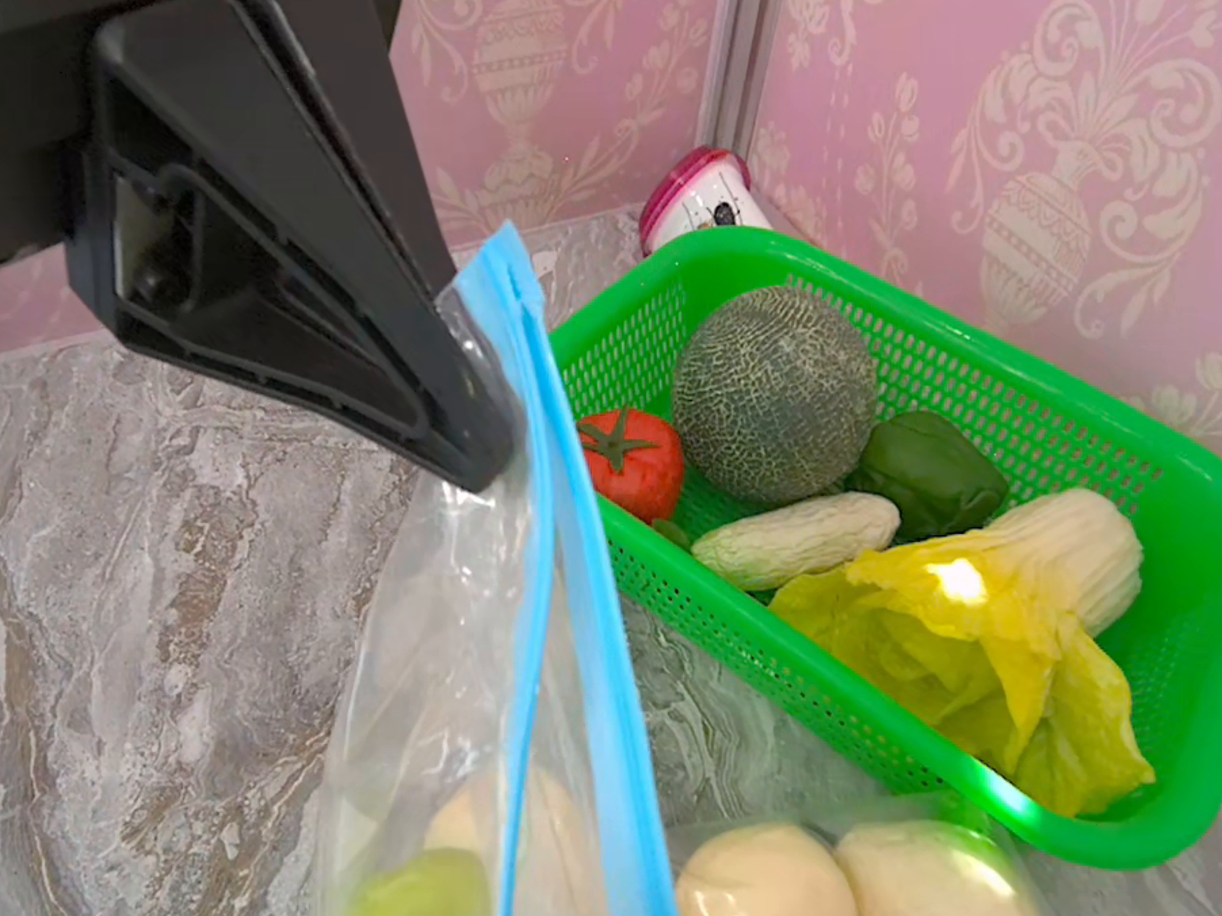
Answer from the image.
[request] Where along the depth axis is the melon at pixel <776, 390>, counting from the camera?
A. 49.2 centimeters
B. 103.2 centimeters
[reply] A.
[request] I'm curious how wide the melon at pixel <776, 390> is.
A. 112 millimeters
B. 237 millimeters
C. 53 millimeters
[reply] A.
